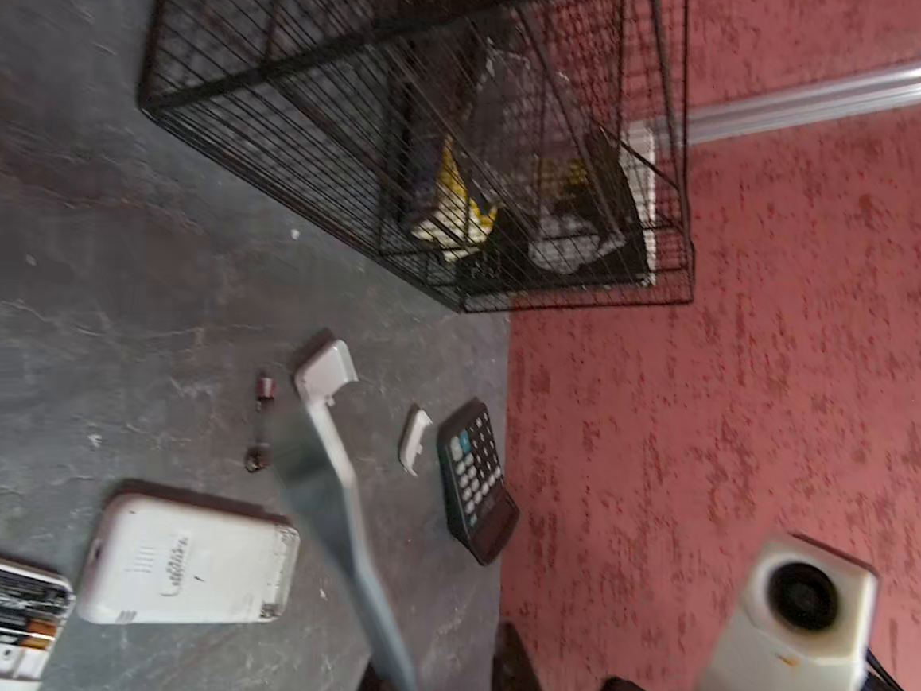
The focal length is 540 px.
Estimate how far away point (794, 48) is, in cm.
62.8
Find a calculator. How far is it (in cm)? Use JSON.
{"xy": [480, 506], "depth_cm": 60.5}
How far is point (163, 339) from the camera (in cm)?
28.8
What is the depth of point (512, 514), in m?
0.659
